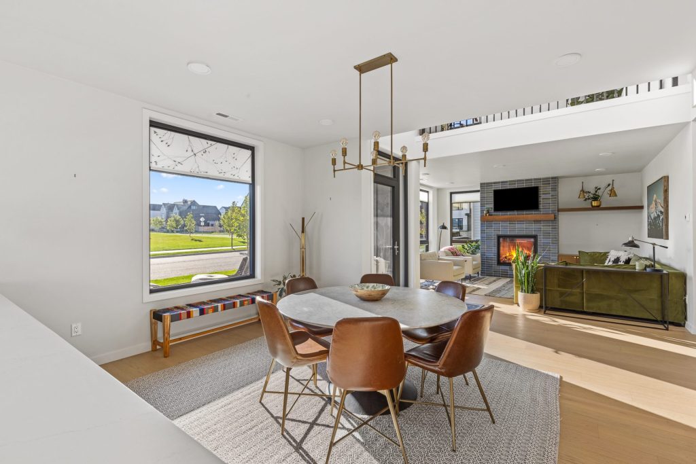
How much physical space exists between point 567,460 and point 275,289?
3.86 m

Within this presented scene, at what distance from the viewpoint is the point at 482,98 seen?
345 cm

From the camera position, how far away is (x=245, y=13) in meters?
2.12

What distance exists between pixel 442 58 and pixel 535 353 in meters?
3.02

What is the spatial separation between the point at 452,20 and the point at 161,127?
3.19m

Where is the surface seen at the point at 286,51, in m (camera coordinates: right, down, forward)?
(-0.47, -1.37, 2.56)

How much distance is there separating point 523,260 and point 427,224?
5268mm

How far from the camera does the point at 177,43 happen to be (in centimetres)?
243

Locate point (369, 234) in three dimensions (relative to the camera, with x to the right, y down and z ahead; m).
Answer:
(0.31, 0.03, 4.89)

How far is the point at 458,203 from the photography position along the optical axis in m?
10.6

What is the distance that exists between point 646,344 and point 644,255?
3.95 m

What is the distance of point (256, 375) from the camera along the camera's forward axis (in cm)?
297

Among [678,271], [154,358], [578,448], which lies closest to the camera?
[578,448]

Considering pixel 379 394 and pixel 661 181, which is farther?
pixel 661 181

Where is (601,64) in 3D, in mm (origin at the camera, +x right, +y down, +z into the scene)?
(2074, -1366, 2754)

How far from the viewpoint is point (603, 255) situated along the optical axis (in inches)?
264

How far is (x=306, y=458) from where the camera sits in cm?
190

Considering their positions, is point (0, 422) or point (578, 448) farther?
point (578, 448)

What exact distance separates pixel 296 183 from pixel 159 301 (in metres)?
2.56

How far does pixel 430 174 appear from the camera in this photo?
7.76 metres

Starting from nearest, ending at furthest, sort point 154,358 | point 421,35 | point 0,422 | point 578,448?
1. point 0,422
2. point 578,448
3. point 421,35
4. point 154,358

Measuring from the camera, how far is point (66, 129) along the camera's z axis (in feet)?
9.84
